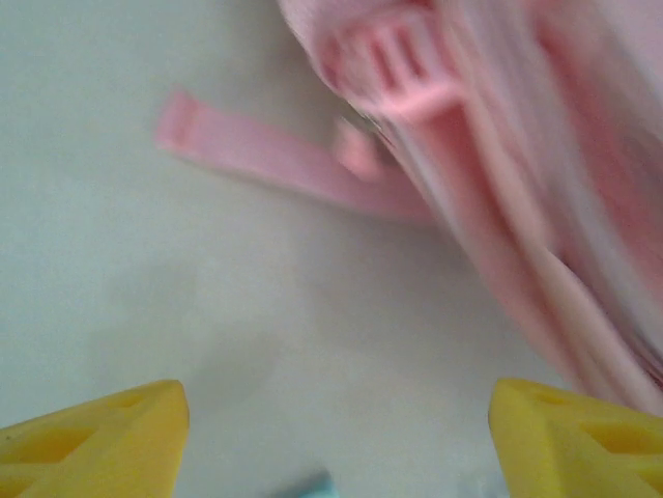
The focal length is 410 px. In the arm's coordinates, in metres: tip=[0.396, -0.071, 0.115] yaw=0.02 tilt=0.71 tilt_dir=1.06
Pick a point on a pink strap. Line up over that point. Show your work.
Pink strap: at (233, 144)
Going straight down, the gripper lands at: (254, 352)
Error right in the image ≈ -0.011 m
Error up in the image ≈ 0.094 m
Image right, in the arm's axes = (cos(yaw), sin(yaw)) = (cos(0.02), sin(0.02)) = (1.000, 0.020)
Image up, in the arm's axes = (-sin(yaw), cos(yaw)) = (-0.020, 1.000)
Move = error right × image right + error up × image up = -0.011 × (1.000, 0.020) + 0.094 × (-0.020, 1.000) = (-0.013, 0.094) m
Goal = tip + move = (0.396, -0.071) + (-0.013, 0.094) = (0.383, 0.023) m
Distance to move = √((-0.013)² + 0.094²) = 0.095 m
Already lined up (within 0.02 m)? 0.095 ≥ 0.02, so no
